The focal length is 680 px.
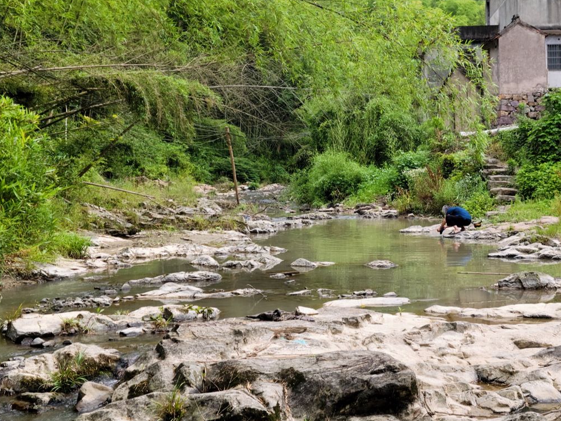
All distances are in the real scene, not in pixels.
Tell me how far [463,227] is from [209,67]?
6406mm

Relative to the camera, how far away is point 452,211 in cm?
1358

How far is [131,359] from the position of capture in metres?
5.11

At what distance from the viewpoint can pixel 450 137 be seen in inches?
405

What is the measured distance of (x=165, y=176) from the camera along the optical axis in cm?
2241

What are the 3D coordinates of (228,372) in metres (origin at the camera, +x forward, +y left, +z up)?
(4.10, 0.29, -0.94)

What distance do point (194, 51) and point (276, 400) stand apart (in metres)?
7.78

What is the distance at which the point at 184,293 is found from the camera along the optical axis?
7.75 metres

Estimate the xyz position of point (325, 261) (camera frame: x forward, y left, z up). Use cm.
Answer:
(1038, -70, -76)

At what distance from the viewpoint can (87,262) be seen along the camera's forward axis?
10.2 m

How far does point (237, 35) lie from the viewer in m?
7.81

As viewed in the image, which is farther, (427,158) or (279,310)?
(427,158)

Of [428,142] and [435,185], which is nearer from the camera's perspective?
[435,185]

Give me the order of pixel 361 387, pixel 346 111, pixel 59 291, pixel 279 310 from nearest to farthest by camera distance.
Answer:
1. pixel 361 387
2. pixel 279 310
3. pixel 59 291
4. pixel 346 111

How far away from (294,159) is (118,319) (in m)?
25.1

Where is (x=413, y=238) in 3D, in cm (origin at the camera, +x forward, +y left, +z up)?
(1337, -264, -56)

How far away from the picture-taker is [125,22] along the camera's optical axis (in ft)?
27.6

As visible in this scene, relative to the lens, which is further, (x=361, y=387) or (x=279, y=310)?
(x=279, y=310)

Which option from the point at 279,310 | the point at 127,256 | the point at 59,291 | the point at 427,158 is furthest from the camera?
the point at 427,158

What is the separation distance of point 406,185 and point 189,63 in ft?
39.0

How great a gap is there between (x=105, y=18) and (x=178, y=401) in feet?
18.5

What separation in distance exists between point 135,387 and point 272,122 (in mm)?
22948

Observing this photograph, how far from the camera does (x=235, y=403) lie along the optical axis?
3.68 metres
